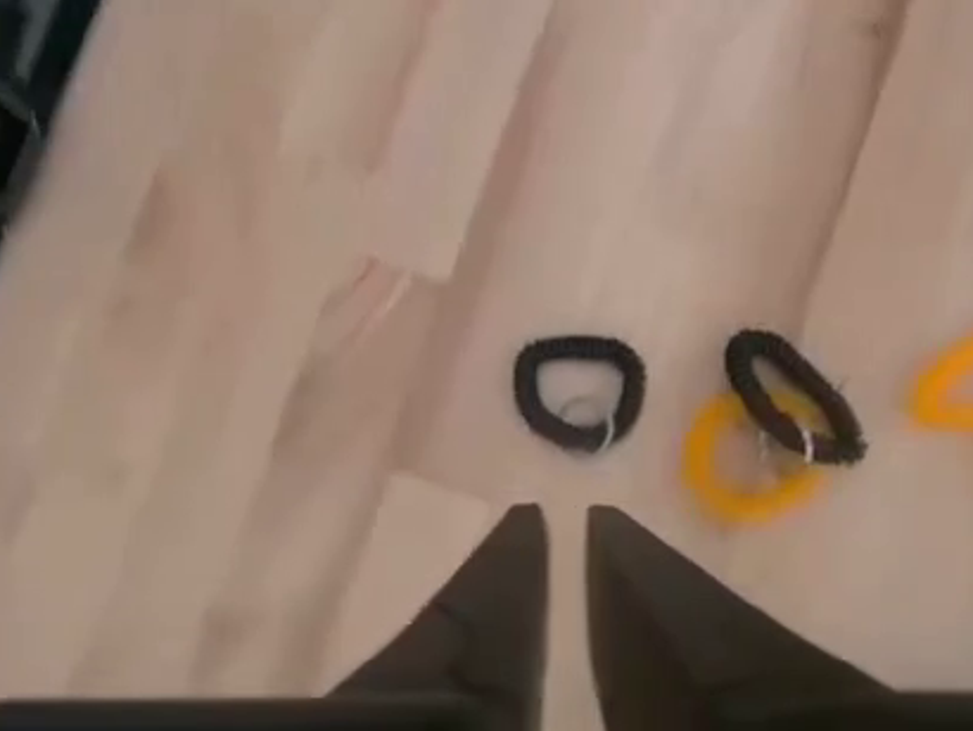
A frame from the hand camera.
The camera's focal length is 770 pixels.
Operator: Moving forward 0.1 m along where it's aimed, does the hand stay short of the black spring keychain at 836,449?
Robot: yes
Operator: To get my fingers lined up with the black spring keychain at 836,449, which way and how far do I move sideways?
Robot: right 11.4 cm
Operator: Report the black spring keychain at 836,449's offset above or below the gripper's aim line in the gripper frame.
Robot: down 5.5 cm
